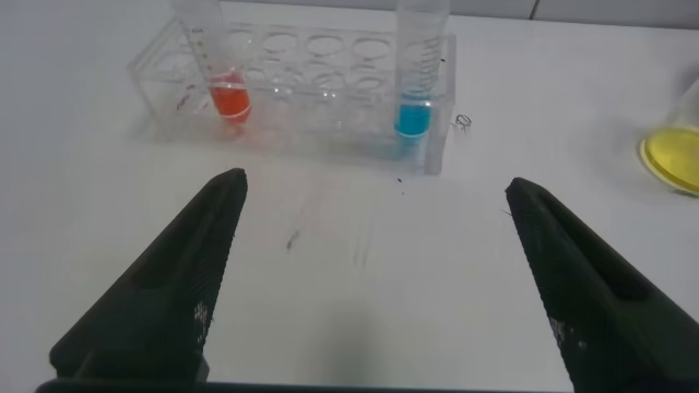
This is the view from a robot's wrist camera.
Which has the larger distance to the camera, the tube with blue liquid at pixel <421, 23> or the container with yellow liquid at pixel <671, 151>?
The container with yellow liquid.
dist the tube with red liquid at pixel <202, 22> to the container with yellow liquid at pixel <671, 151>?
Approx. 36.8 cm.
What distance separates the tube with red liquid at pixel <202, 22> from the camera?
Approx. 22.9 cm.
